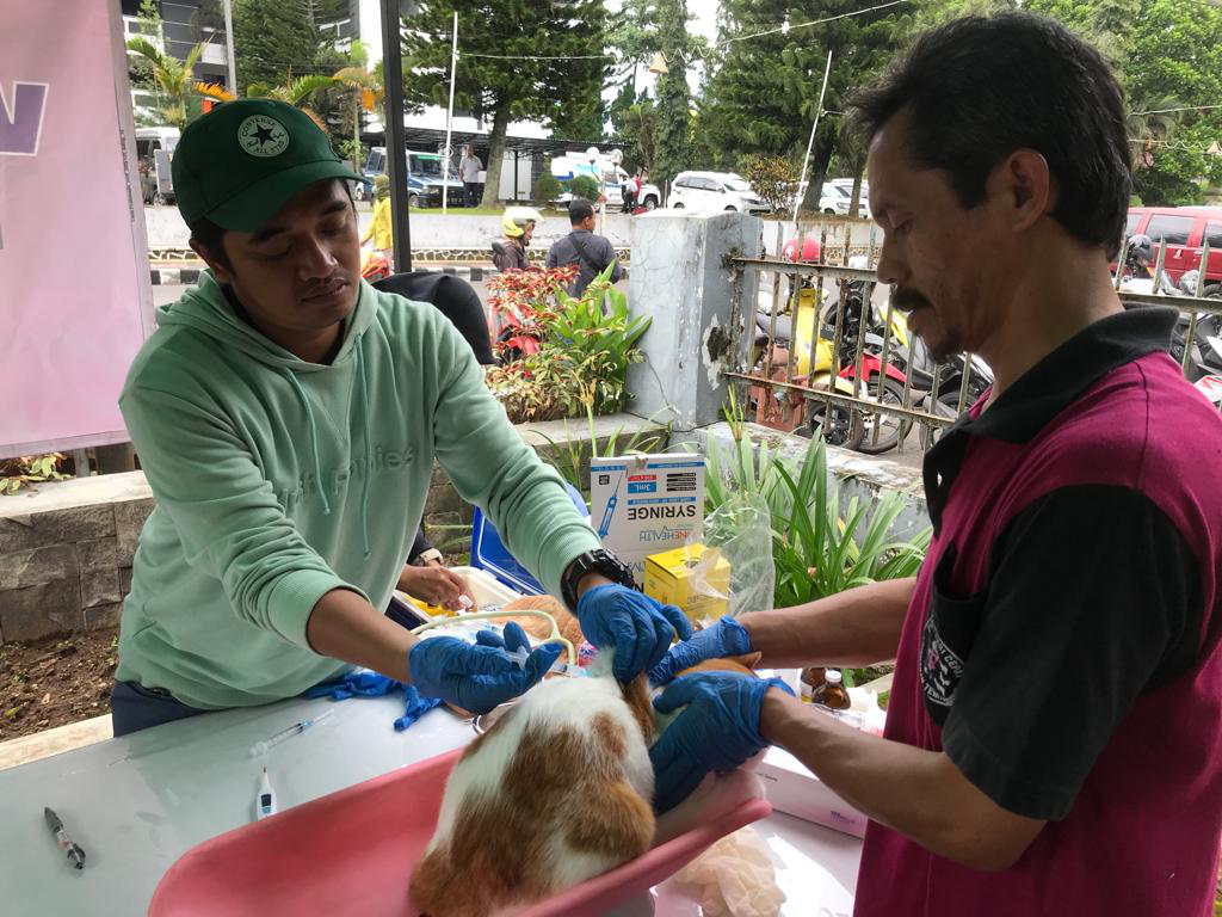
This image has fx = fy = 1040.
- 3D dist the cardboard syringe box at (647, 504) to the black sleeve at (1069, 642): 95.1 cm
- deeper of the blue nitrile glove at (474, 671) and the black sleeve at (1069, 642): The blue nitrile glove
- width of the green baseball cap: 18.0 cm
